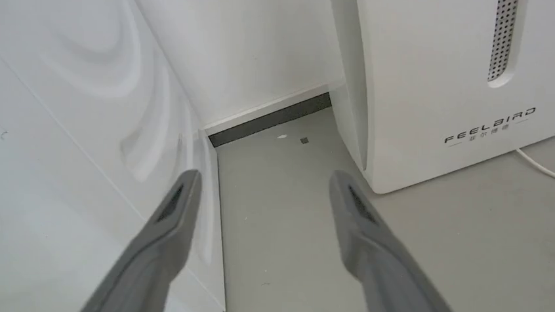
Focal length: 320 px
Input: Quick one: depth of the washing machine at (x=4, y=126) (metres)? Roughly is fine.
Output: 0.21 m.
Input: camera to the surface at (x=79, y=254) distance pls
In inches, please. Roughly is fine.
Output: 11 in.
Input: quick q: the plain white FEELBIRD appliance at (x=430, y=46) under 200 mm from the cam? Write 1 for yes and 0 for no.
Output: 0
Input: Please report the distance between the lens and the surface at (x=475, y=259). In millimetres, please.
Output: 472 mm.
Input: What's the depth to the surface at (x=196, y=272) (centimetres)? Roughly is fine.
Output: 44 cm.
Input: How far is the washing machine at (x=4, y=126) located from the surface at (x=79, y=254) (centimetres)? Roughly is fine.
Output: 14 cm.
